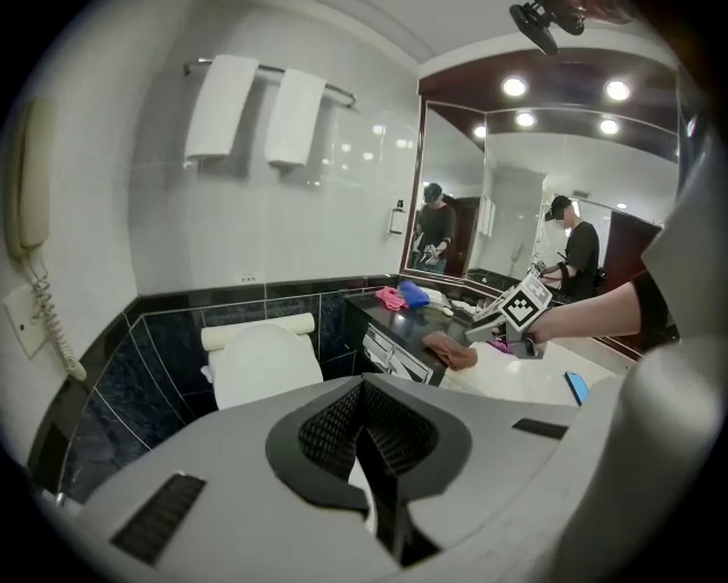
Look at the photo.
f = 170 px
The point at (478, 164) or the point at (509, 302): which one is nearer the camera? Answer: the point at (509, 302)
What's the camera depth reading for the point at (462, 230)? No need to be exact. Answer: 87 cm
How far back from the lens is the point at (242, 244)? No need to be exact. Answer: 49 cm
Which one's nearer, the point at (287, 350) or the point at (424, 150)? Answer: the point at (287, 350)
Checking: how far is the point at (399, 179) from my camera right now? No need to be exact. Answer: 76 cm
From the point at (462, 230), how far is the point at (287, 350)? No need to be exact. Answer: 103 cm
